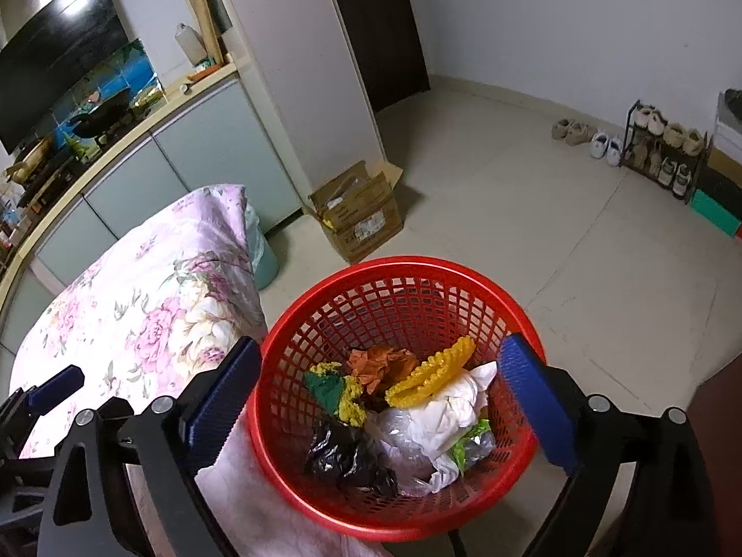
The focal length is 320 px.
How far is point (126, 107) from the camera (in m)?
0.909
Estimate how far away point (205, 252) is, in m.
0.320
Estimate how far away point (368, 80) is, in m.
1.901
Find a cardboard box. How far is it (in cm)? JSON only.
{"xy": [356, 209], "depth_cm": 106.0}
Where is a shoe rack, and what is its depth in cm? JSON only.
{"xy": [634, 134], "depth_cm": 103.6}
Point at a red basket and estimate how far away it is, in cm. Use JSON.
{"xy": [410, 302], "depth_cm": 27.1}
